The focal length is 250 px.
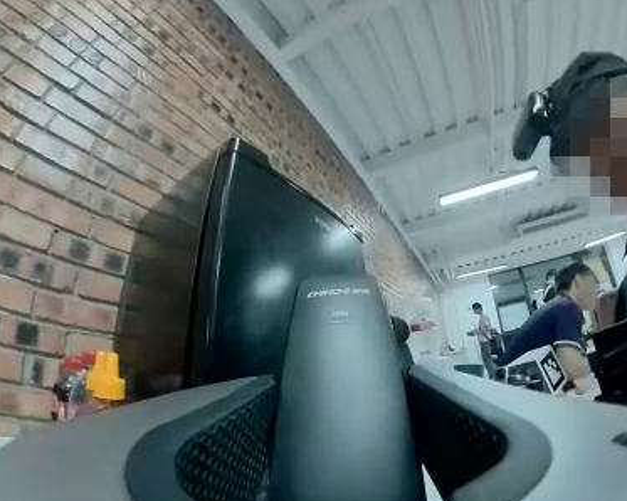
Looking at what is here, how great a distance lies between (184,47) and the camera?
0.743 meters

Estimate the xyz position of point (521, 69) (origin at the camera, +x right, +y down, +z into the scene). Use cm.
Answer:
(173.5, -156.9, 147.3)

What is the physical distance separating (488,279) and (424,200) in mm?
1806

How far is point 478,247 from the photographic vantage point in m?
3.672

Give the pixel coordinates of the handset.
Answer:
(342, 479)

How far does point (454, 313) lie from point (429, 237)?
1.321m

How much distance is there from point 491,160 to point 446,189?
73.5 cm

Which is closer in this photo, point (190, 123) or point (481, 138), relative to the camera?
point (190, 123)

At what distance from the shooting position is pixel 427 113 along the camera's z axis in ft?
6.645

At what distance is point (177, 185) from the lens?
44.1 cm

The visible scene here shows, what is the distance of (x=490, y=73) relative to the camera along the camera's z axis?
4.675 ft

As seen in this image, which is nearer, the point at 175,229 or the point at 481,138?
the point at 175,229

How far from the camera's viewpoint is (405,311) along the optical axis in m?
1.769

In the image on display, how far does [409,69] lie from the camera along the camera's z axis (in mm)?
1665

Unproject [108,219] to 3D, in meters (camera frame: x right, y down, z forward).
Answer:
(-0.454, -0.069, 0.484)

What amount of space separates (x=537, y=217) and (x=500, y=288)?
1.316 meters

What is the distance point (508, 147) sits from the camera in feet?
7.416

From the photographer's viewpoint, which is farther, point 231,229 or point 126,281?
point 126,281
